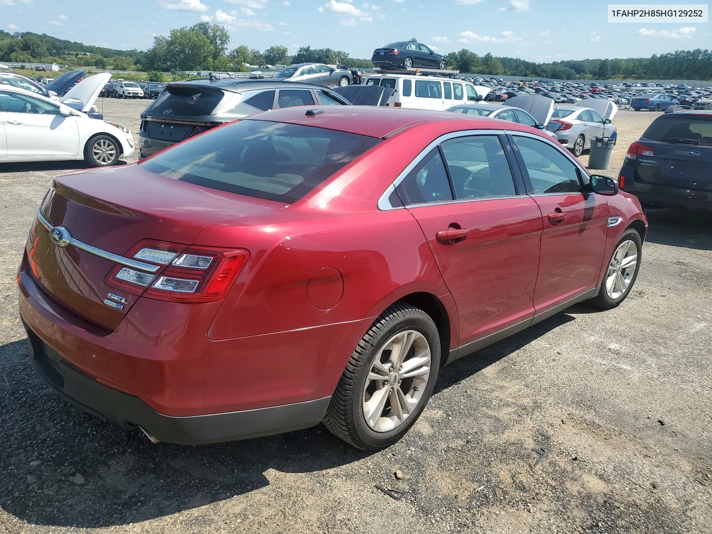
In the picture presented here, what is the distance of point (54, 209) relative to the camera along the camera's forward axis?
2.63 m

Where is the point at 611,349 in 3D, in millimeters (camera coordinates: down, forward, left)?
(622, 4352, -1934)

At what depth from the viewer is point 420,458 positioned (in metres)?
2.89

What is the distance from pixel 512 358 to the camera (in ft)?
13.5

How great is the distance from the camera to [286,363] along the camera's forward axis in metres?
2.37

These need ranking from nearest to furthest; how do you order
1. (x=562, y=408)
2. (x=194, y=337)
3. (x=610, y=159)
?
(x=194, y=337)
(x=562, y=408)
(x=610, y=159)

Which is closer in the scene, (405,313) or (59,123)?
(405,313)

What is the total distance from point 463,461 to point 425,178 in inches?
57.6

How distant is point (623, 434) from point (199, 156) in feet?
9.33

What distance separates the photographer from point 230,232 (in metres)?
2.21

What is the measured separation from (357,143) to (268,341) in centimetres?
123

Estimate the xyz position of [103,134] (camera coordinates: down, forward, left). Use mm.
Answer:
(-2465, 10695, 4703)

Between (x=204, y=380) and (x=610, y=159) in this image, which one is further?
(x=610, y=159)

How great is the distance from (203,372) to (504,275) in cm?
196

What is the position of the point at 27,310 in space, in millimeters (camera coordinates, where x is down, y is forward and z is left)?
(204, 2674, 1530)

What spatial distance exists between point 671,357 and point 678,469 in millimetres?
1527

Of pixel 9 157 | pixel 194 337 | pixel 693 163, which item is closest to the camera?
pixel 194 337

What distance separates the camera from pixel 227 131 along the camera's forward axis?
3566 millimetres

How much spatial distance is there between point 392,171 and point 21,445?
87.7 inches

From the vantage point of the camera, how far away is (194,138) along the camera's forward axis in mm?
3664

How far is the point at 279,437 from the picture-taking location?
299 cm

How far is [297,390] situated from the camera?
2.43 m

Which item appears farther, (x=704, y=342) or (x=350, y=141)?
(x=704, y=342)
